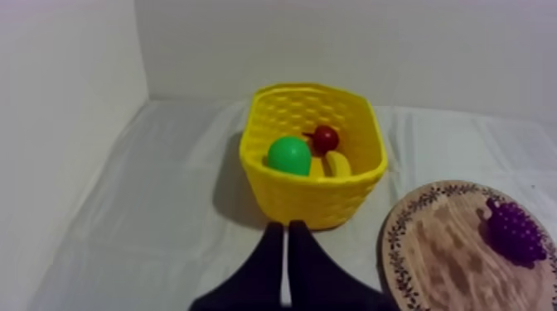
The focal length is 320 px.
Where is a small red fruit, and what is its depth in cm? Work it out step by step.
Pixel: (325, 137)
Opposite edges: (316, 128), (329, 150)
Size in pixels = √((329 - 316)² + (150 - 128)²) = 26 px
Physical size ≈ 4.5 cm
Distance from the camera = focal length × physical size / size in pixels = 320 × 4.5 / 26 = 55.4 cm
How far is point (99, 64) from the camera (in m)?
0.515
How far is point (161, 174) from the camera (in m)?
0.539
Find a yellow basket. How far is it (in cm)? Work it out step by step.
Pixel: (307, 199)
Opposite edges: (241, 140), (385, 172)
Size in pixels = √((385 - 241)² + (172 - 140)²) = 148 px
Physical size ≈ 18.9 cm
Distance from the camera = focal length × physical size / size in pixels = 320 × 18.9 / 148 = 40.9 cm
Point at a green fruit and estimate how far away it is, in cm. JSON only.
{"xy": [288, 155], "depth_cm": 48.7}
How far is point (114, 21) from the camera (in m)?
0.545
